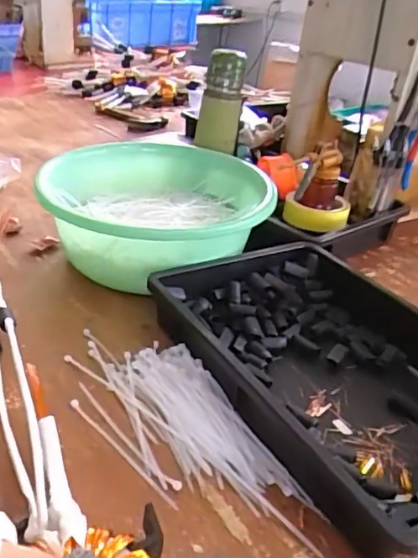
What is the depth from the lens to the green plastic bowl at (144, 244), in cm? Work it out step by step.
Edges: (35, 195), (278, 195)
Physical size parallel to the image plane ≈ 33.7 cm
Apparent size = 278 − 35 = 243 px
Focal length ≈ 540 px
Depth = focal length × physical size ÷ apparent size = 540 × 33.7 ÷ 243 = 74.9 cm
